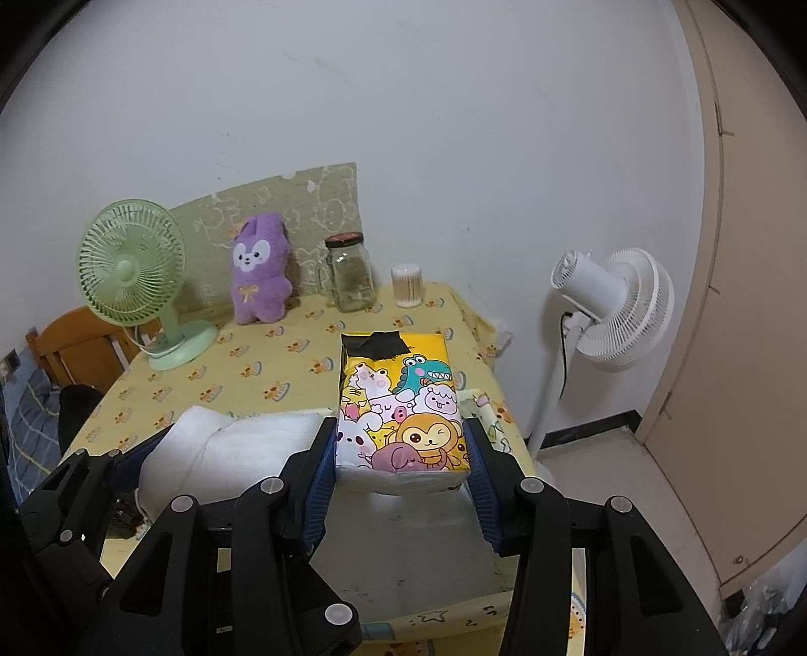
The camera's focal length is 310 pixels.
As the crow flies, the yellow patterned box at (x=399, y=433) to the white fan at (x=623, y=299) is 0.616 m.
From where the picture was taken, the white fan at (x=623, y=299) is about 0.507 m away.
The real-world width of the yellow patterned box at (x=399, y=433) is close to 0.045 m.
